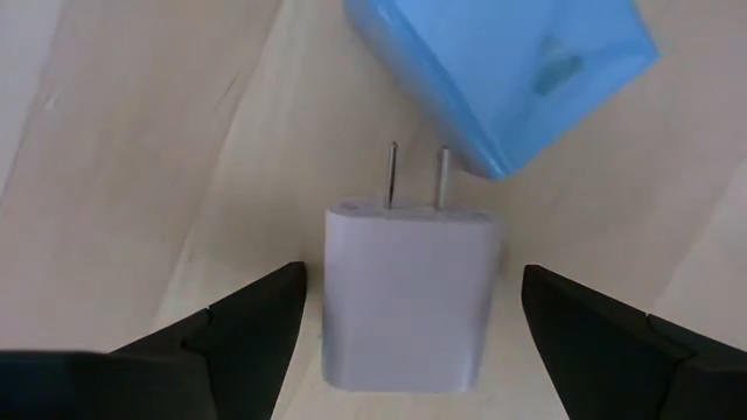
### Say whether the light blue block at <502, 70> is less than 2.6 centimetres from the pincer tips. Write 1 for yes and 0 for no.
0

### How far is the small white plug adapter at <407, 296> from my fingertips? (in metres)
0.019 metres

